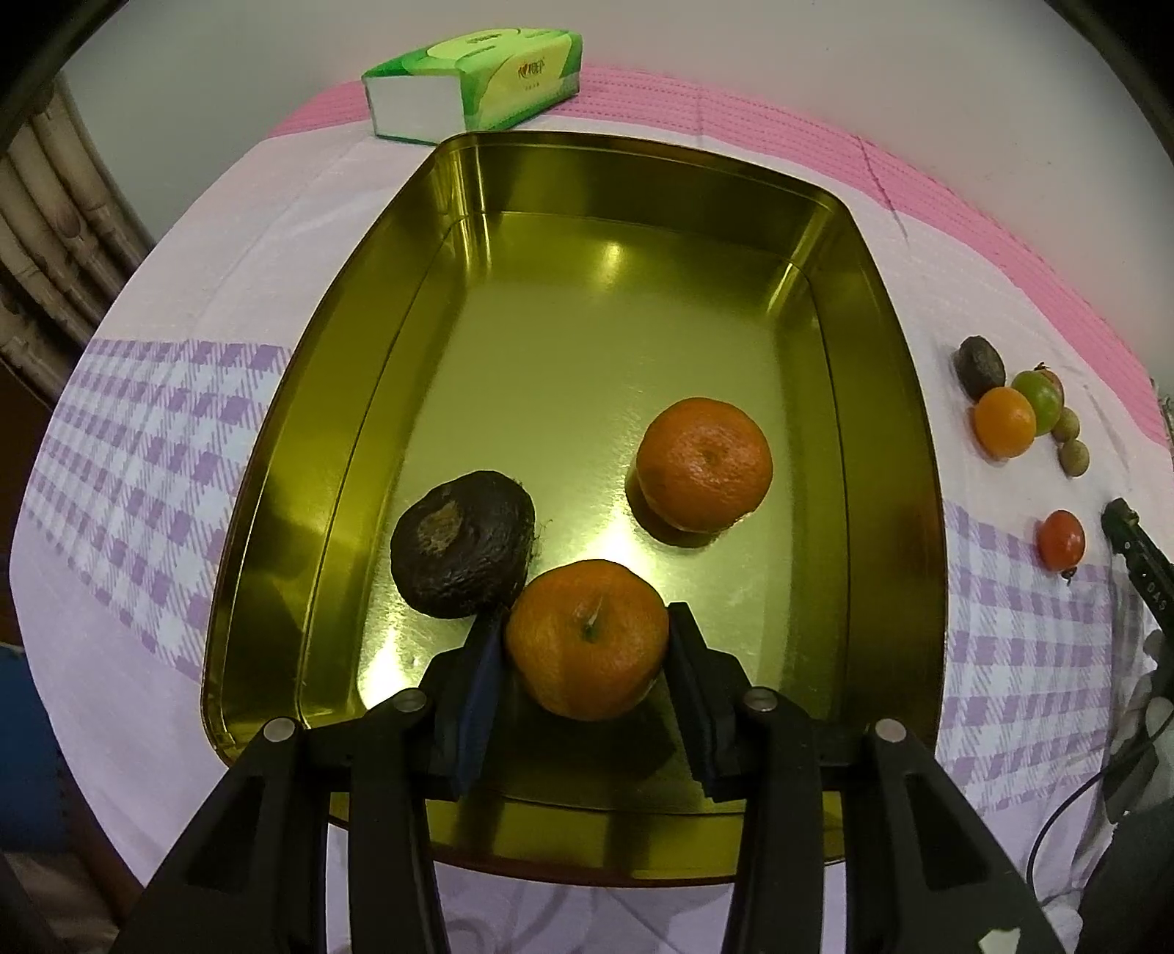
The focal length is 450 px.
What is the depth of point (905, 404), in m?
0.11
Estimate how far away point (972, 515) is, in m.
0.14
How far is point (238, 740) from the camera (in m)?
0.07
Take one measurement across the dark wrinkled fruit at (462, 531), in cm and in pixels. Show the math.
Physical span ≈ 3.5 cm
Endpoints: (462, 475), (462, 617)
Span in the image = 617 − 475 = 142 px
